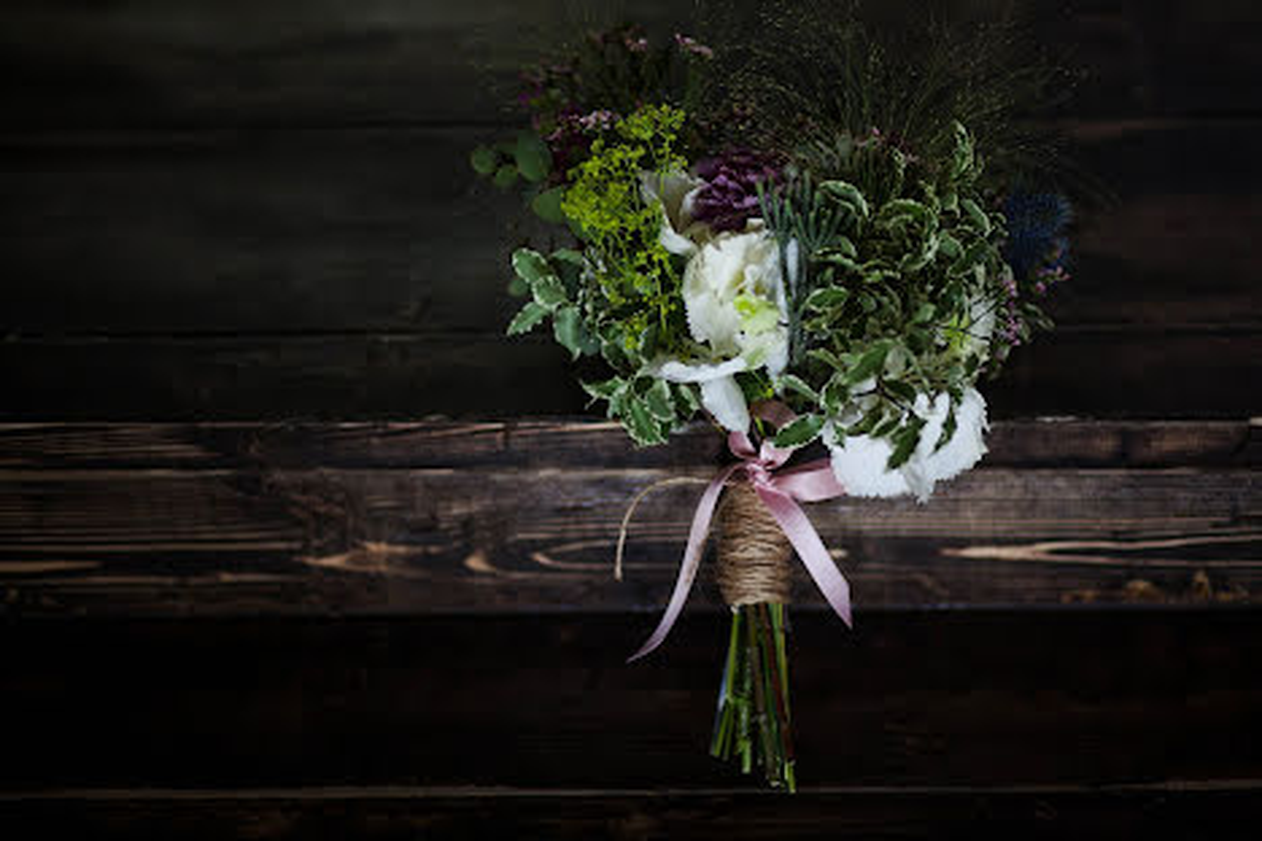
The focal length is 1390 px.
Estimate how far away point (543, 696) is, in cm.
80.9
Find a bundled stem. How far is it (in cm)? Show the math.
Pixel: (753, 640)
Opposite edges: (748, 486), (772, 785)
Size in the image = √((772 − 748)² + (785 − 486)²) = 300 px
Actual size ≈ 15.8 cm
Depth = focal length × actual size ÷ size in the image = 1390 × 15.8 ÷ 300 = 73.2 cm
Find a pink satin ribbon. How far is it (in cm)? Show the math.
Pixel: (780, 510)
Opposite edges: (629, 661), (821, 459)
Size in the image = √((821 − 629)² + (661 − 459)²) = 279 px
Actual size ≈ 14.4 cm
Depth = focal length × actual size ÷ size in the image = 1390 × 14.4 ÷ 279 = 71.7 cm
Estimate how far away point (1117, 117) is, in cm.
87.0
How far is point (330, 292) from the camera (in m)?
0.879
